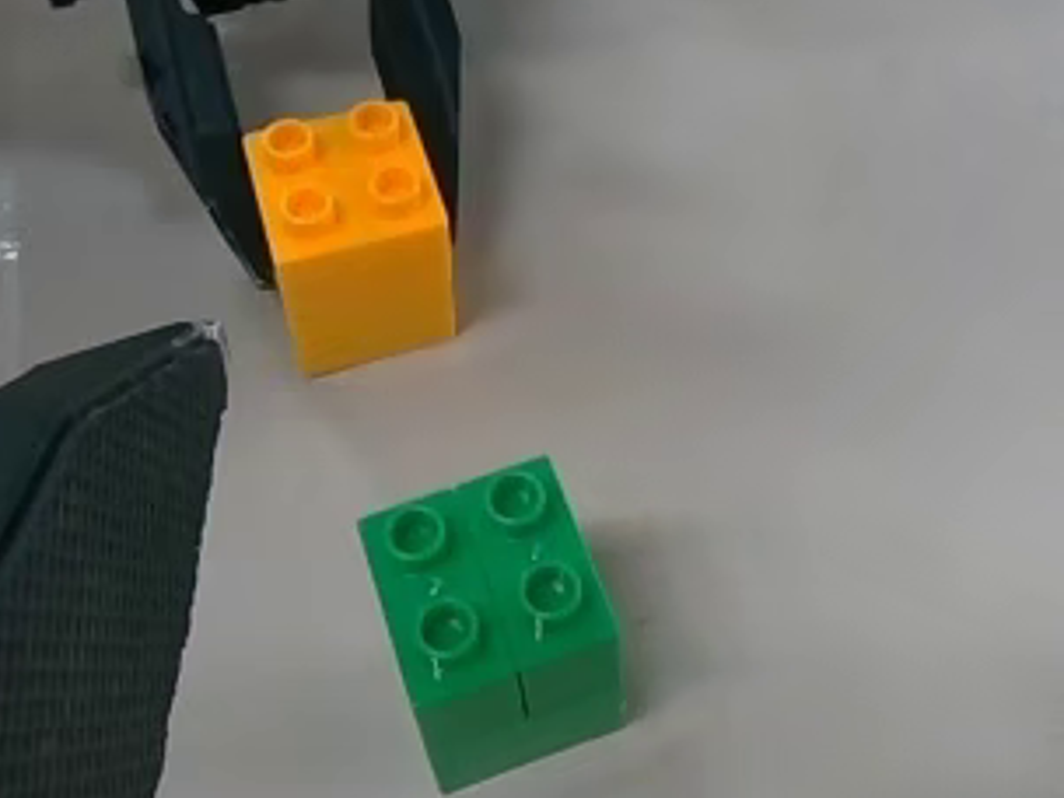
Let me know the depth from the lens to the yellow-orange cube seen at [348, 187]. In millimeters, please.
237 mm

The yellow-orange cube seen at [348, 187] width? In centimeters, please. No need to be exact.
3 cm

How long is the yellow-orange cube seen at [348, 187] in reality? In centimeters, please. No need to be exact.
4 cm

